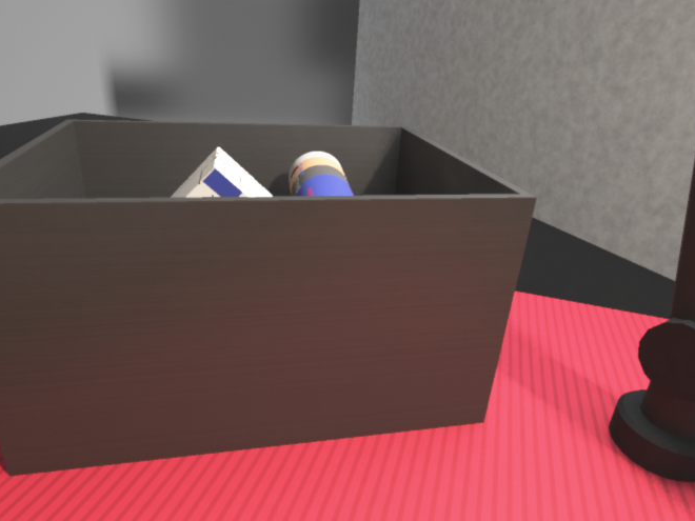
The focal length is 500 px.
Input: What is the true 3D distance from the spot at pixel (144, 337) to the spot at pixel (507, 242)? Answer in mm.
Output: 280 millimeters
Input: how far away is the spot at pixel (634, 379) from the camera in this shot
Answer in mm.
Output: 546 millimeters
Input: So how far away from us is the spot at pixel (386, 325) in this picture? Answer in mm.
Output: 395 millimeters
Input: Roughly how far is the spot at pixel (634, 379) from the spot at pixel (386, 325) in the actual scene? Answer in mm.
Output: 328 millimeters
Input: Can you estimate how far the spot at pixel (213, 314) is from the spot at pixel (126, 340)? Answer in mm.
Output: 63 millimeters
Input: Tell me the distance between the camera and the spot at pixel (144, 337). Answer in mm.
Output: 351 millimeters
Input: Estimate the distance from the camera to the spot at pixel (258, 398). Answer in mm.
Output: 396 millimeters
